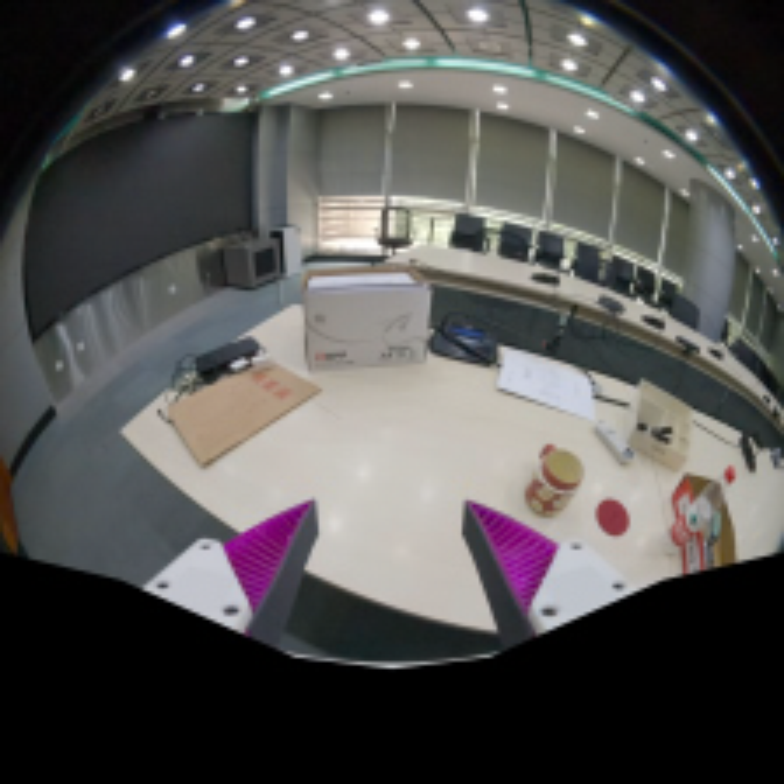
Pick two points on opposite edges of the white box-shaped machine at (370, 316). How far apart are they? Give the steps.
Physical size ≈ 30.6 cm
Endpoints: (306, 316), (428, 316)
Size in the image = 428 − 306 = 122 px
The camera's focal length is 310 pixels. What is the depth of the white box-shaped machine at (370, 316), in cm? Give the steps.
Distance from the camera = focal length × physical size ÷ size in the image = 310 × 30.6 ÷ 122 = 77.8 cm
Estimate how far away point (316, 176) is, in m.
4.123
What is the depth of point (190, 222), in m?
2.535
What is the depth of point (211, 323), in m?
2.895
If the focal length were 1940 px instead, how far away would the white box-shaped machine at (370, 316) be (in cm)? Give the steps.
Distance from the camera = focal length × physical size ÷ size in the image = 1940 × 30.6 ÷ 122 = 486.6 cm
